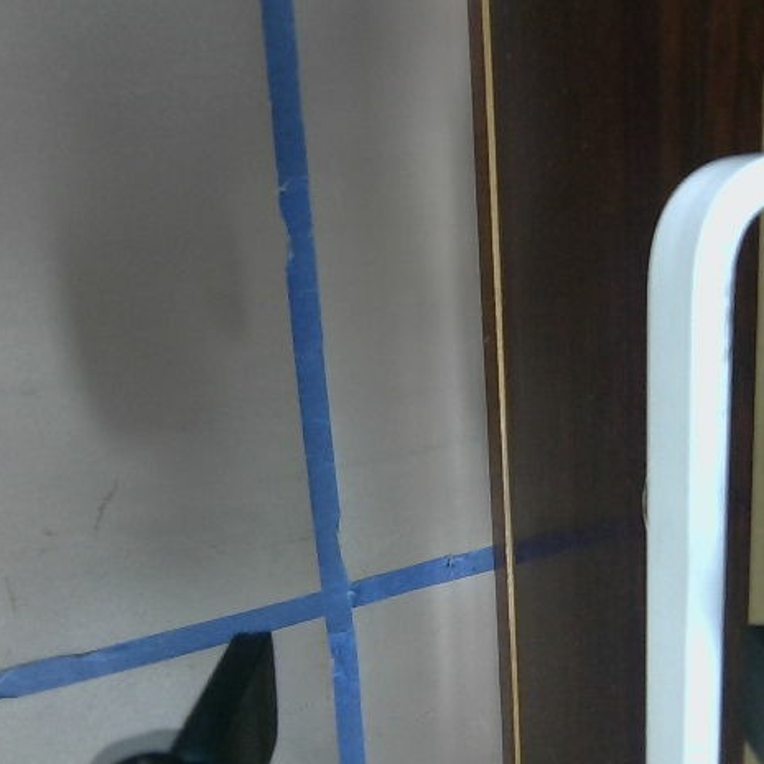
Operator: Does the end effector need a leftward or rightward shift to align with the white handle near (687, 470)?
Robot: Right for the white handle near (687, 470).
